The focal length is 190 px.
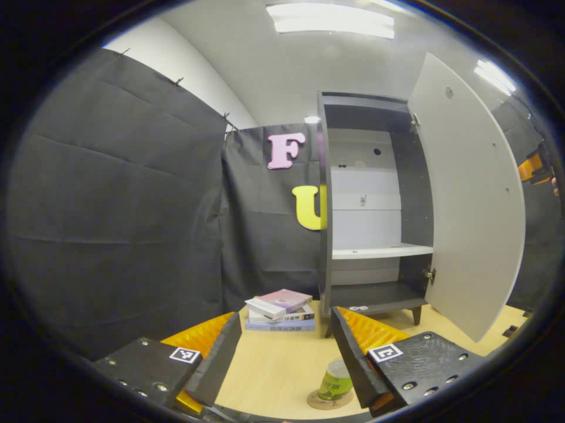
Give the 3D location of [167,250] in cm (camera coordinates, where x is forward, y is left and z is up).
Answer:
(78.6, 56.7, -21.8)

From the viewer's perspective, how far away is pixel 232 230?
3.920 ft

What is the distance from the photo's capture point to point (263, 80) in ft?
6.855

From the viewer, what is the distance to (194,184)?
1.030 metres

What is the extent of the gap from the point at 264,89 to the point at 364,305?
10.319ft

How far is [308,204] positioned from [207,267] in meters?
0.756

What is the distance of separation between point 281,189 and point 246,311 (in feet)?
2.848

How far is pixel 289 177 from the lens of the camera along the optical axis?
1271 millimetres

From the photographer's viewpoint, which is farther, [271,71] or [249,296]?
[271,71]

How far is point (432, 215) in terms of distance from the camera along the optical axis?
1.561 feet

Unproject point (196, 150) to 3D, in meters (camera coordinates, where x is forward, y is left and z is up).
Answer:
(1.050, 0.547, 0.441)

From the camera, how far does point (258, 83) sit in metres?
2.170

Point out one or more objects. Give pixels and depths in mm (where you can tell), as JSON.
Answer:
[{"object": "dark cabinet", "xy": [369, 206], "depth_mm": 782}, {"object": "round coaster", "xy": [326, 404]}]

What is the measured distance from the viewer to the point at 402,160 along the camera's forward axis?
2.266 ft

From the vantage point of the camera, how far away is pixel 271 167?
1330mm

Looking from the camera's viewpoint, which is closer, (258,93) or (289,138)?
(289,138)

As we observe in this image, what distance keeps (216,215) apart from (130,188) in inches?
24.43

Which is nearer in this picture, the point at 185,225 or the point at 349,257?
the point at 349,257
